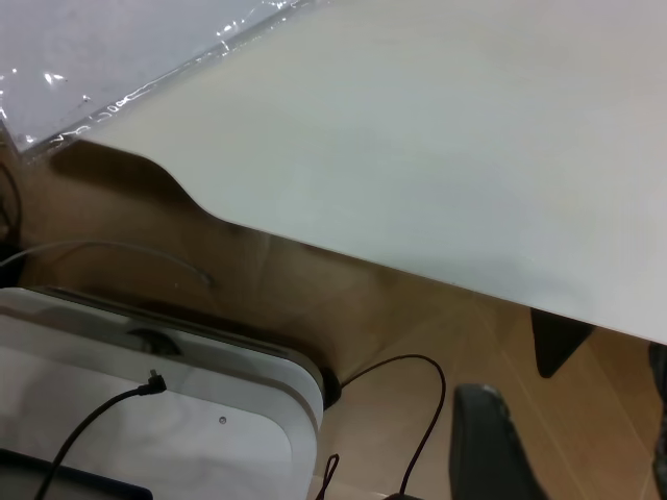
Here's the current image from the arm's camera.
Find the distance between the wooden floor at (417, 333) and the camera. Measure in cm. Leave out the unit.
124.9
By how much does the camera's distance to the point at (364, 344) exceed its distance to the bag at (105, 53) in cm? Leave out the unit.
85.0
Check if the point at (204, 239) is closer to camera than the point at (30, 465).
no
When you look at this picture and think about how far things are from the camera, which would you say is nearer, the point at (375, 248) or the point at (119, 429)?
point at (375, 248)
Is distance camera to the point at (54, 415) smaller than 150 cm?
yes
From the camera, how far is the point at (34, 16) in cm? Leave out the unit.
40.7
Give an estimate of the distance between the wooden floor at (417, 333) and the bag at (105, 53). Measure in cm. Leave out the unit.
94.3
